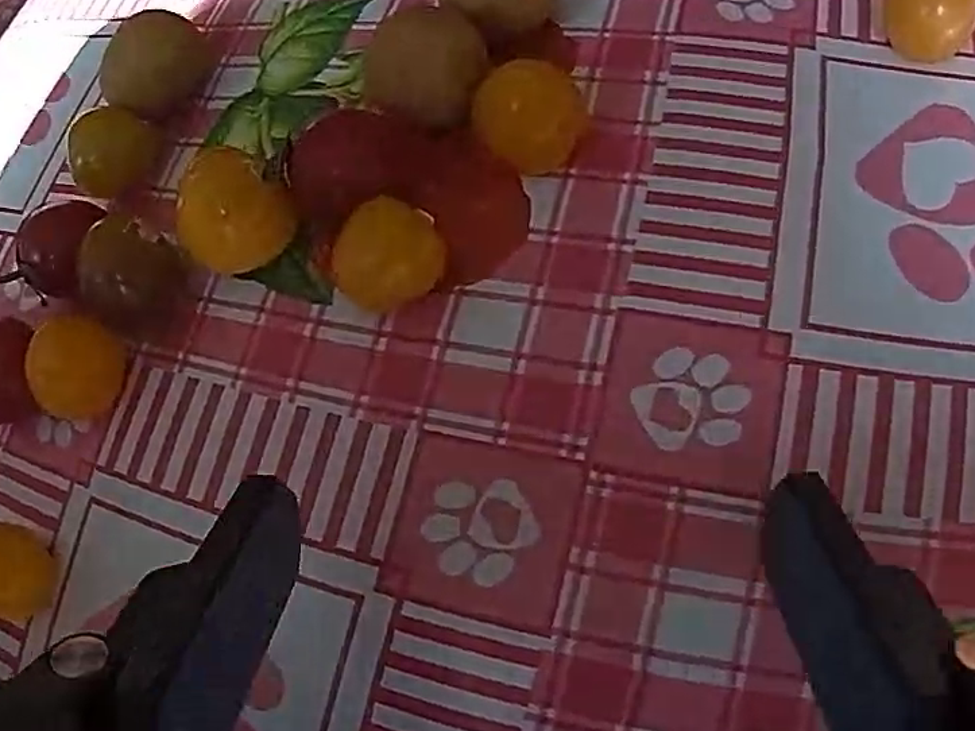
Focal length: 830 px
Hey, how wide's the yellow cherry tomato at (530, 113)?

21 millimetres

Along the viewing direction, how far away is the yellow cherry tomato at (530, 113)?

148 millimetres

